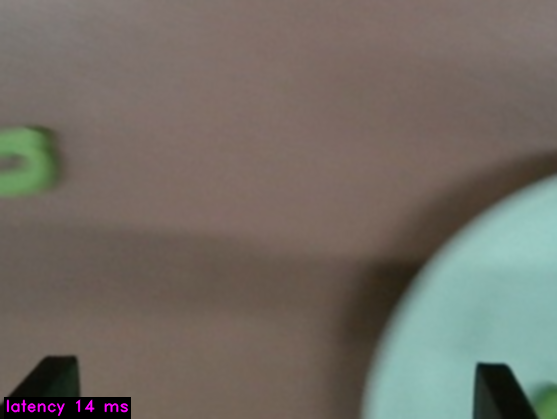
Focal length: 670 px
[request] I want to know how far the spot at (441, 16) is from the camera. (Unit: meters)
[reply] 0.233 m
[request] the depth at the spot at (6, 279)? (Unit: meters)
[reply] 0.262 m
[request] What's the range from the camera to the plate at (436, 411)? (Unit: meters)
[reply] 0.261 m
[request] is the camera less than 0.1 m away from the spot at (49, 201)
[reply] no
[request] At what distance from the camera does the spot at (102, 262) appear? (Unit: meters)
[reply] 0.259 m
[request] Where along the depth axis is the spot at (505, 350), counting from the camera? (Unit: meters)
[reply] 0.255 m
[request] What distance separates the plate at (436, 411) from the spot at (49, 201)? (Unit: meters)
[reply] 0.166 m
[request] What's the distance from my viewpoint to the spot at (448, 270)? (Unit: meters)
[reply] 0.247 m
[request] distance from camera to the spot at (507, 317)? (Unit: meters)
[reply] 0.252 m
